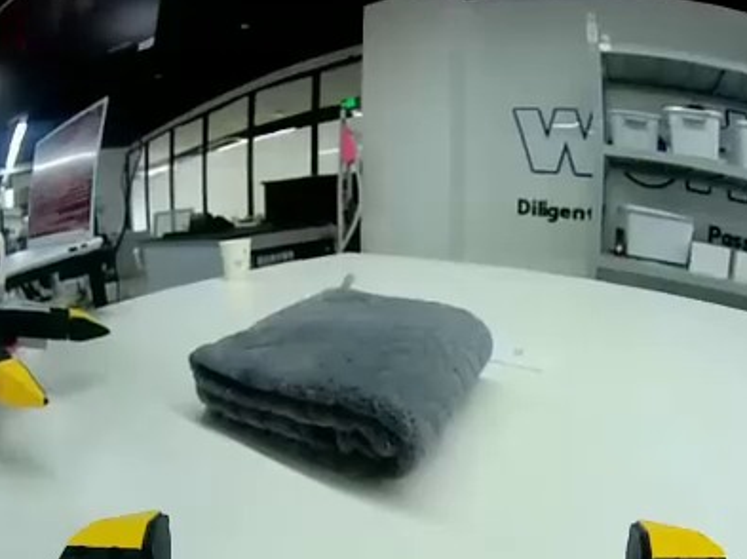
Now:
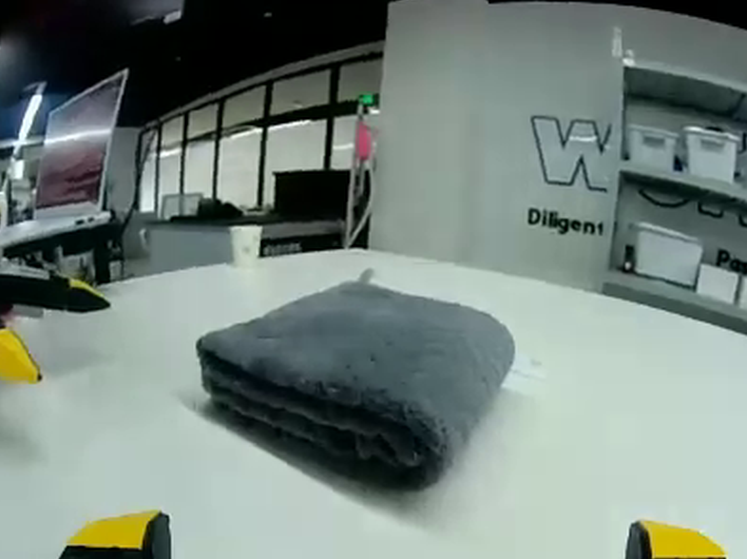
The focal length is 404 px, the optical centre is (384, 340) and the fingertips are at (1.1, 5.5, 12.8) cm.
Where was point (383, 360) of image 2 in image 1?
[356, 360]
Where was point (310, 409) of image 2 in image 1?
[294, 410]
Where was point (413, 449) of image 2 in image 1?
[386, 440]
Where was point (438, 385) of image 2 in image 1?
[405, 379]
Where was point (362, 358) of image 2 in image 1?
[337, 360]
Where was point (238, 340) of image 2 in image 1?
[226, 352]
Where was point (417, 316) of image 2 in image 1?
[392, 317]
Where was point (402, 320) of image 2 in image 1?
[377, 322]
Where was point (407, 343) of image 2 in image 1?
[379, 343]
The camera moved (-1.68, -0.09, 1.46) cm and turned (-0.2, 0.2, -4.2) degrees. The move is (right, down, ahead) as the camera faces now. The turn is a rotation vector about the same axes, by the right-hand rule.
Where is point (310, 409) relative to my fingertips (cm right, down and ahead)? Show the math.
Same point in image 1: (294, 410)
Lens distortion: too large to triangulate
Depth ≈ 21.0 cm
Right of the camera = (x - centre x) * depth / focal length = (310 - 384) * 21.0 / 404 = -3.8 cm
Down from the camera = (y - centre y) * depth / focal length = (409 - 340) * 21.0 / 404 = 3.6 cm
Offset = (right, down, depth) - fingertips = (-3.8, 3.6, 21.0) - (1.1, 5.5, 12.8) = (-4.9, -1.9, 8.2) cm
If I closed now, would that point be between the fingertips? no
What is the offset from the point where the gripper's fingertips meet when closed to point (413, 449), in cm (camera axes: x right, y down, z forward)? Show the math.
Same point in image 1: (386, 440)
Lens distortion: small
With the camera's turn undone = (386, 440) rotated by (0.2, -0.2, 4.2) degrees = (377, 438)
Parallax in x = 377 - 413 = -36 px
Pixels from centre = 377 - 384 = -7 px
Depth = (focal length * move right - pixels from centre * move ahead) / parallax = (404 * (-1.68) - (-7) * 1.46) / (-36) = (-678.72 - (-10.22)) / (-36) = -668.5 / (-36) = 18.6 cm
Right of the camera ≈ 1.3 cm
Down from the camera ≈ 5.2 cm
Offset = (right, down, depth) - fingertips = (1.3, 5.2, 18.6) - (1.1, 5.5, 12.8) = (0.2, -0.3, 5.8) cm
If I closed now, would that point be between the fingertips? no
